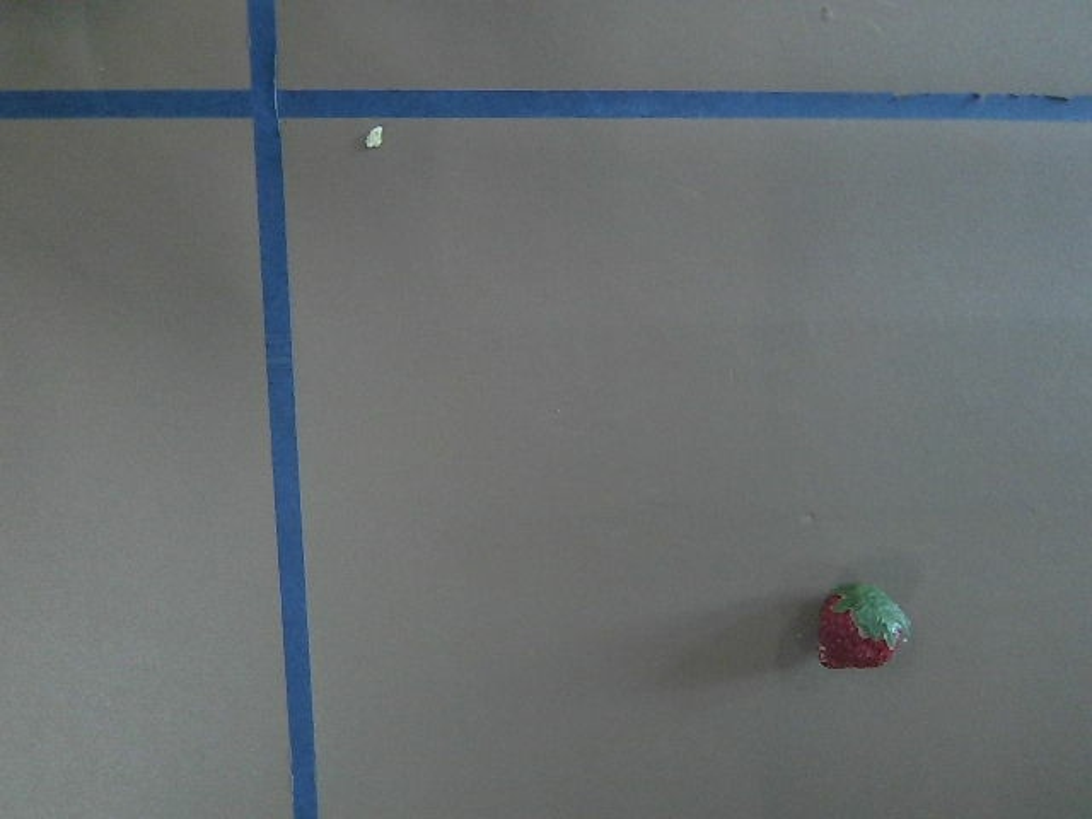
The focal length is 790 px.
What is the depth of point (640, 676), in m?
0.323
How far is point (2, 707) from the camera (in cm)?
30.8
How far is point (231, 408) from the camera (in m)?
0.298
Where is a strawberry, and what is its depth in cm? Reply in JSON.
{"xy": [862, 623], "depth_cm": 29.8}
